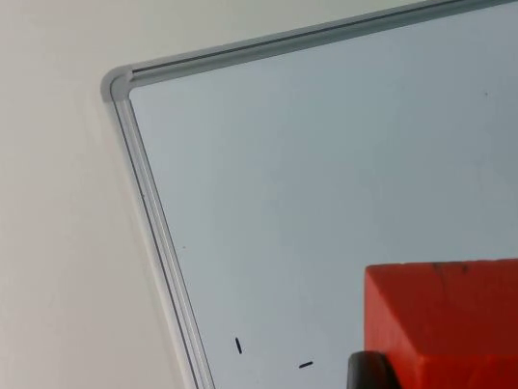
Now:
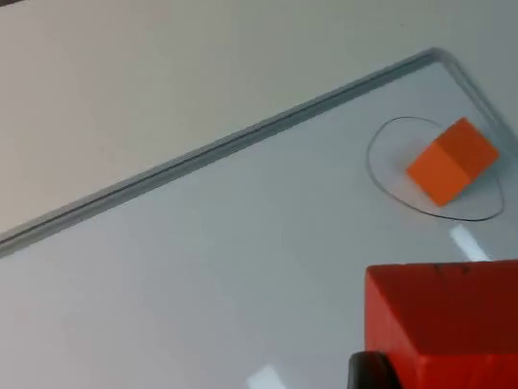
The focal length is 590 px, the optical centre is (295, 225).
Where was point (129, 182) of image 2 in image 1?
[381, 17]
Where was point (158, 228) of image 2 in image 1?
[400, 67]
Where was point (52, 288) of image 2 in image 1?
[295, 98]
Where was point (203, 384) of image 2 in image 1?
[414, 222]
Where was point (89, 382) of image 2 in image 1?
[313, 190]
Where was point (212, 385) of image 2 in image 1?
[423, 226]
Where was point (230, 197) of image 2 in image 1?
[476, 52]
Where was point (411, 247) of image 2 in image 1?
out of view
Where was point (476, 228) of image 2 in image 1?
out of view
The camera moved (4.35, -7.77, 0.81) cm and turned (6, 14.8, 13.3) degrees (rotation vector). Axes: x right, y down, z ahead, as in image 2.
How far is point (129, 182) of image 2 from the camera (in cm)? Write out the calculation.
In image 1: (381, 17)
Lens distortion: small
With the camera's turn undone = (381, 17) rotated by (-6, -14.8, -13.3) degrees = (187, 87)
Disparity in y = 87 - 182 = -95 px
Pixels from centre = 87 - 225 = -138 px
Depth = (focal length · move down - pixels from centre · move ahead) / disparity = (590 · (-7.77) - (-138) · 0.81) / (-95) = (-4584.3 - (-111.78)) / (-95) = -4472.52 / (-95) = 47.1 cm
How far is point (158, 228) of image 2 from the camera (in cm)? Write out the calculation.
In image 1: (400, 67)
Lens distortion: small
With the camera's turn undone = (400, 67) rotated by (-6, -14.8, -13.3) degrees = (216, 130)
Disparity in y = 130 - 228 = -98 px
Pixels from centre = 130 - 225 = -95 px
Depth = (focal length · move down - pixels from centre · move ahead) / disparity = (590 · (-7.77) - (-95) · 0.81) / (-98) = (-4584.3 - (-76.95)) / (-98) = -4507.35 / (-98) = 46.0 cm
